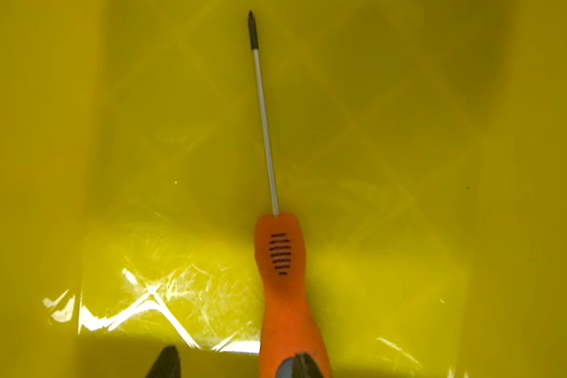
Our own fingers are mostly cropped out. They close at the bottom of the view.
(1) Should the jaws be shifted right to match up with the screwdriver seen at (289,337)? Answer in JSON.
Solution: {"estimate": true}
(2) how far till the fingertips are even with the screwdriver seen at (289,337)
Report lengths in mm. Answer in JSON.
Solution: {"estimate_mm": 24}
